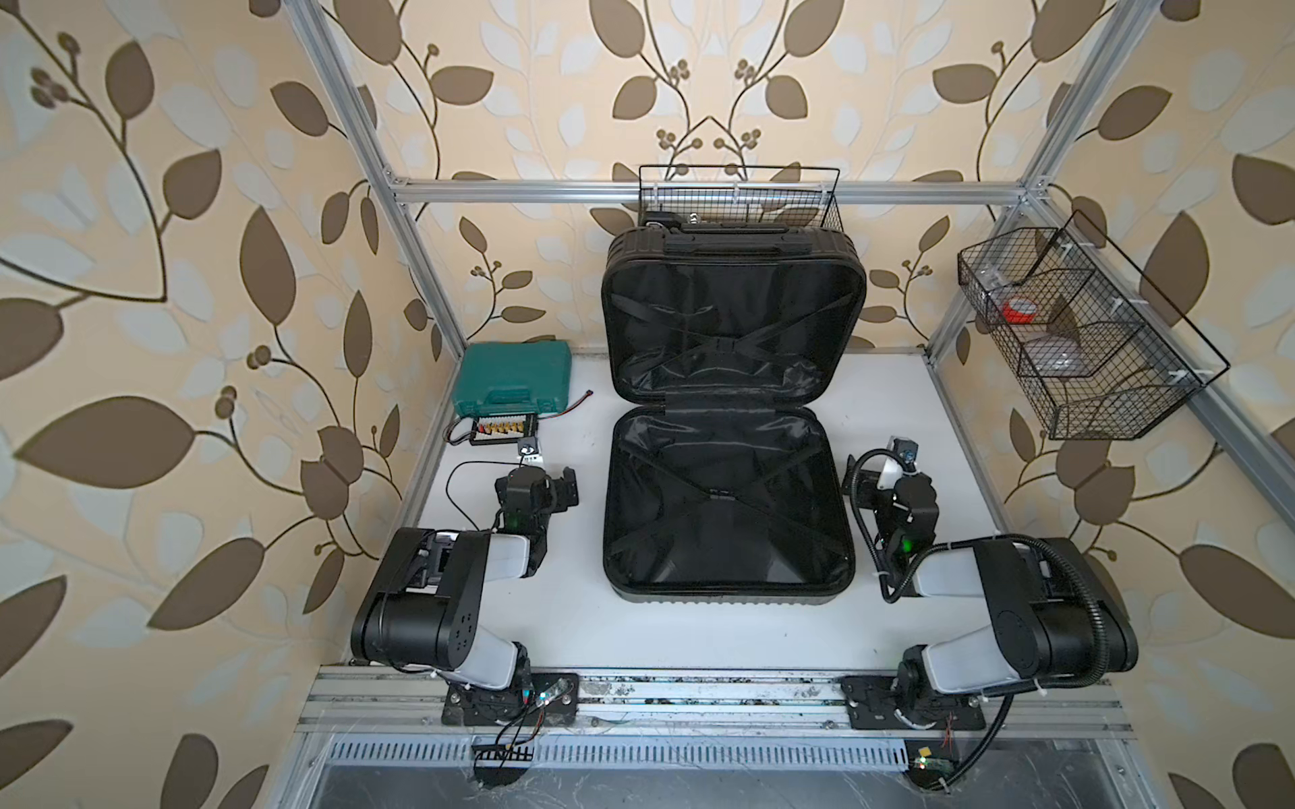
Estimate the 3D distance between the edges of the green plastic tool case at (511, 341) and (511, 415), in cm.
20.5
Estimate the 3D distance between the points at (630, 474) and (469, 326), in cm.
57.9
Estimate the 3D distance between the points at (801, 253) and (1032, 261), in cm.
46.6
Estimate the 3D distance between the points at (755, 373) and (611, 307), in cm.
37.8
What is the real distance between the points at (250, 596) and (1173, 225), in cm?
134.1
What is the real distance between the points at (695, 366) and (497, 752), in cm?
73.4
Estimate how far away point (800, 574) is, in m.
0.860
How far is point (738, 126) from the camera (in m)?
0.866
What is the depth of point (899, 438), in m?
0.816
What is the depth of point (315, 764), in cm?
70.7
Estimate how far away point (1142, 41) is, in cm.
74.0
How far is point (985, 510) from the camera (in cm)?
96.3
